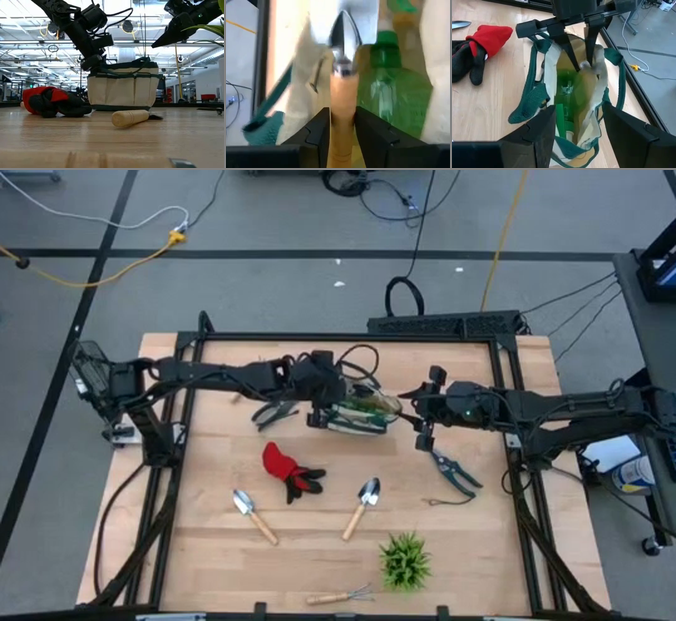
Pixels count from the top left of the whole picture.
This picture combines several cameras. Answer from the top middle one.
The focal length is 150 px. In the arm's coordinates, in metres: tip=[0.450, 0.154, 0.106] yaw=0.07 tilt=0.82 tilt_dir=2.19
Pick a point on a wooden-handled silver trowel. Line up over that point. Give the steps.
Wooden-handled silver trowel: pixel (345, 28)
Going straight down, the gripper lands at: (374, 122)
Gap right in the image ~ 0.022 m, ignoring height (the point only appears left of the landing spot because of the viewpoint)
Gap up in the image ~ 0.037 m
Image right, in the arm's axes = (cos(yaw), sin(yaw)) = (cos(0.07), sin(0.07)) = (0.998, 0.070)
Image up, in the arm's axes = (-sin(yaw), cos(yaw)) = (-0.070, 0.998)
Move = gap right * image right + gap up * image up = 0.022 * (0.998, 0.070) + 0.037 * (-0.070, 0.998) = (0.019, 0.038) m
Goal = tip + move = (0.450, 0.154) + (0.019, 0.038) = (0.469, 0.192) m
Distance to move = sqrt(0.019**2 + 0.038**2) = 0.042 m
Lined up before moving (within 0.02 m)? 0.042 >= 0.02, so no
